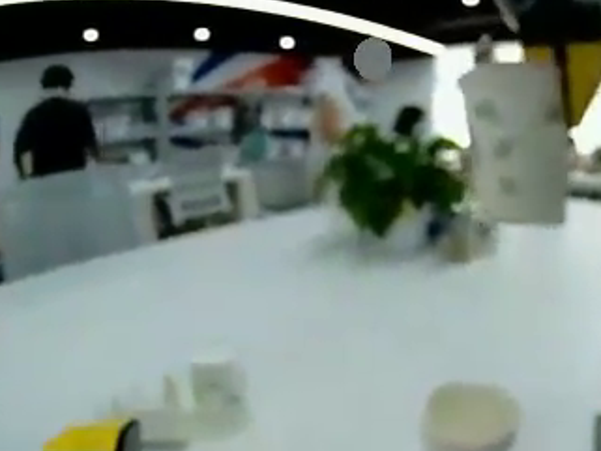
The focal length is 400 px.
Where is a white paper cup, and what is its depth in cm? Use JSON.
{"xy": [472, 420], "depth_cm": 25.7}
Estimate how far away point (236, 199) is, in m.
3.034
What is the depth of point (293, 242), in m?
1.097
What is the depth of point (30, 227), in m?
0.840
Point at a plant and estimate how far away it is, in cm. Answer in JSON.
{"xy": [384, 176], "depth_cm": 80.7}
